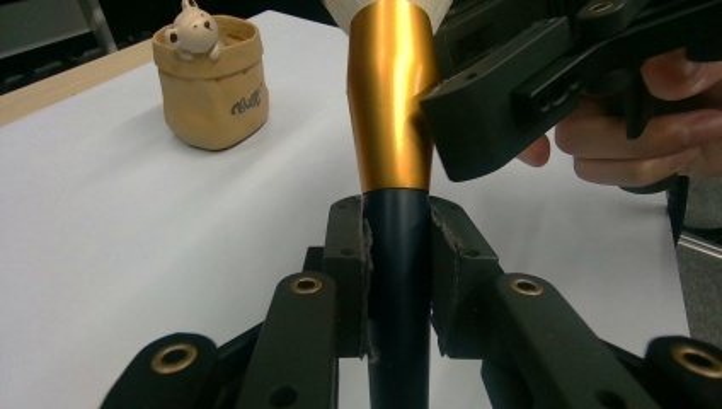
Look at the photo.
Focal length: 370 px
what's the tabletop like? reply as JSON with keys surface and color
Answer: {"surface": "smooth tabletop", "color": "white"}
what is distance of the dark handle @ (397,282) to the camera
In cm, please. Answer in JSON.
Answer: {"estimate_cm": 8.2}
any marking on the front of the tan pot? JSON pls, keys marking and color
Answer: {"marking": "cursive-style lettering", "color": "dark"}
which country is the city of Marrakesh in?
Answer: Marrakesh is in Morocco.
Please tell me the depth of the gold ferrule @ (392,103) as seen from the camera. In cm, please. Answer in JSON.
Answer: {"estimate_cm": 8.8}
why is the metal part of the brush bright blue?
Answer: It isn't blue, the metal part of the brush is gold.
